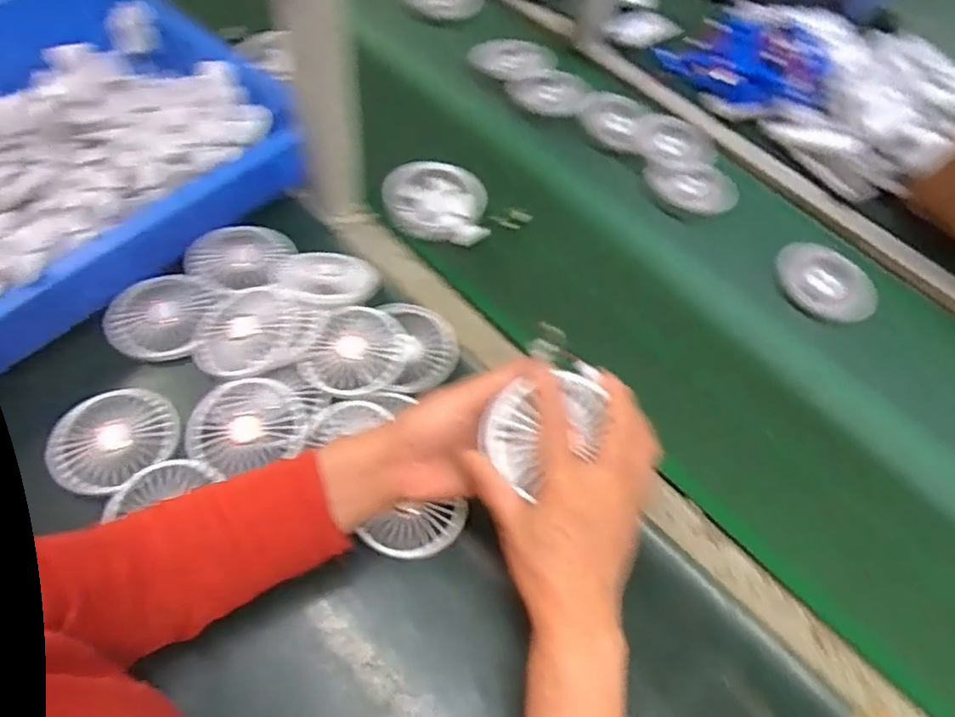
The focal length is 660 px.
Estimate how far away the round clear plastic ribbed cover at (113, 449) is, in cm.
51.6
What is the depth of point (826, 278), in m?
0.692
